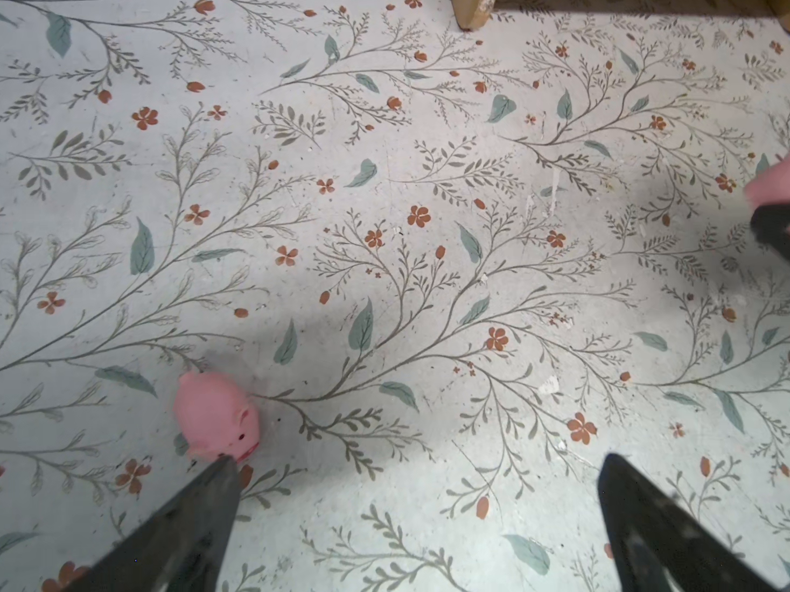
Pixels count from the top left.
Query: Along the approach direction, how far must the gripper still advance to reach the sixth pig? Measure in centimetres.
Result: About 6.8 cm.
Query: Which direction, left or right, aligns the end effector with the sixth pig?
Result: Left.
